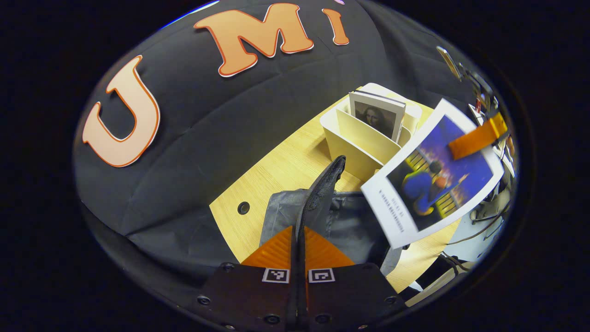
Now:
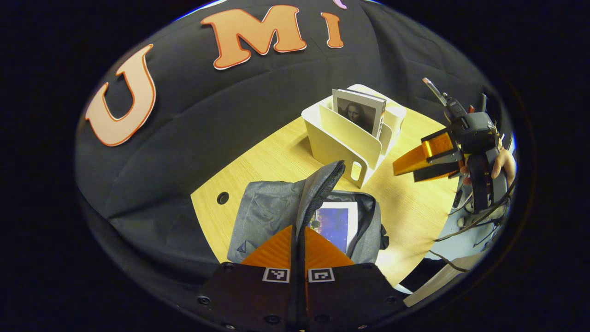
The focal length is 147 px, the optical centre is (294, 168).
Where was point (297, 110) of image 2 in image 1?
[310, 112]
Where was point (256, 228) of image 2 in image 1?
hidden
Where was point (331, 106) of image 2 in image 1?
[347, 109]
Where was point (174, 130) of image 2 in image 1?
[186, 145]
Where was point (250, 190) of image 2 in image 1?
[274, 201]
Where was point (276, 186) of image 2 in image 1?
[299, 195]
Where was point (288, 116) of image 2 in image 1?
[301, 119]
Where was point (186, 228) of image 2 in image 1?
[207, 237]
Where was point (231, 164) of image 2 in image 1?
[248, 173]
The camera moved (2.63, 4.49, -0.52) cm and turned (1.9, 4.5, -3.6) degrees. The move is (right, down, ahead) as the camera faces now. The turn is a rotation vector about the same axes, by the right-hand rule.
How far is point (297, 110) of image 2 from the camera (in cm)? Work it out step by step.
Same point in image 1: (310, 112)
Lens distortion: too large to triangulate
Depth ≈ 63.4 cm
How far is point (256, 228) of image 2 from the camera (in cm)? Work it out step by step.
Same point in image 1: hidden, so can't triangulate
Depth ≈ 36.3 cm
